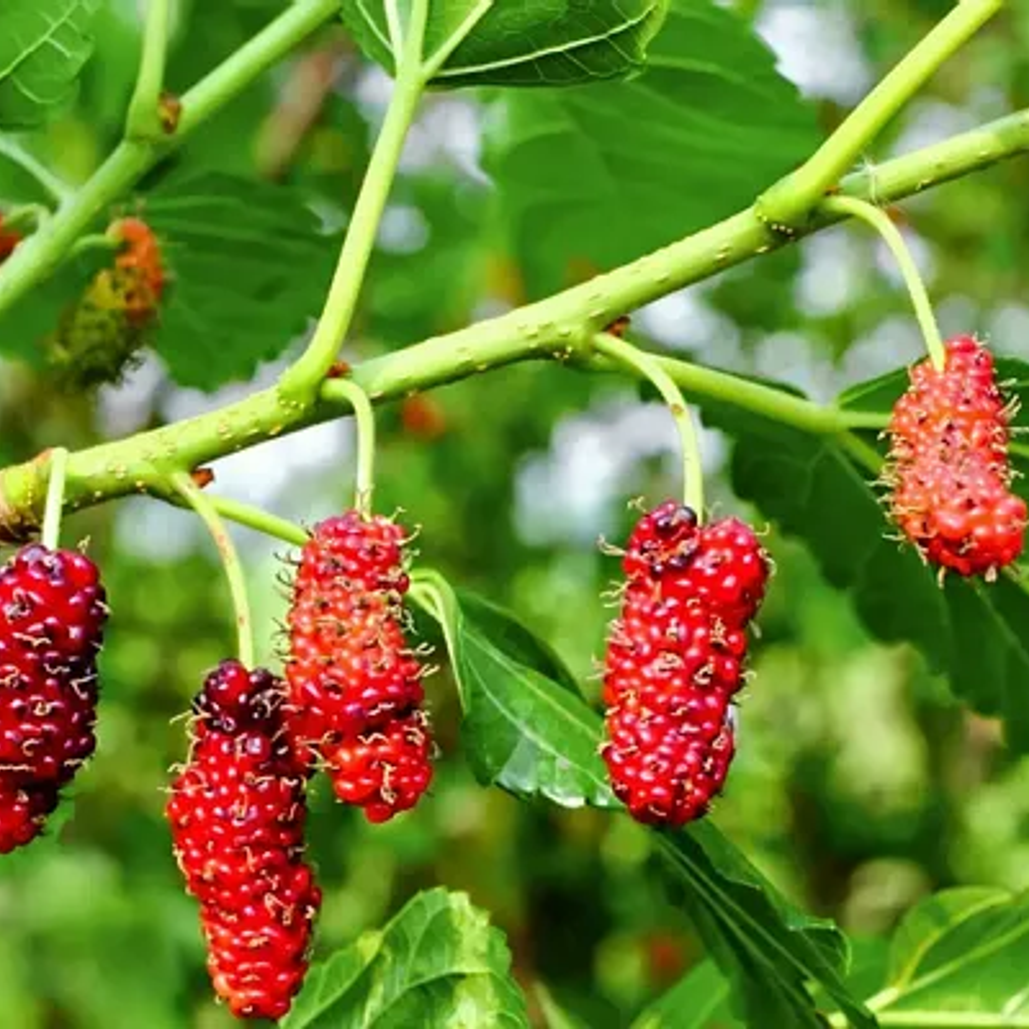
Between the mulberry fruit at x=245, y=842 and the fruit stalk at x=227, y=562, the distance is 2.4 cm.
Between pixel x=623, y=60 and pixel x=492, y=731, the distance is 6.0 cm.
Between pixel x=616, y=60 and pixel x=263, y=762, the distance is 6.9 cm.
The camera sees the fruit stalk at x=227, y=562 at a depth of 24.5 cm.
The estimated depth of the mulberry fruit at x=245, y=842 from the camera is 23.7 cm.
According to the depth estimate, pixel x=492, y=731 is 26.5 cm from the camera.
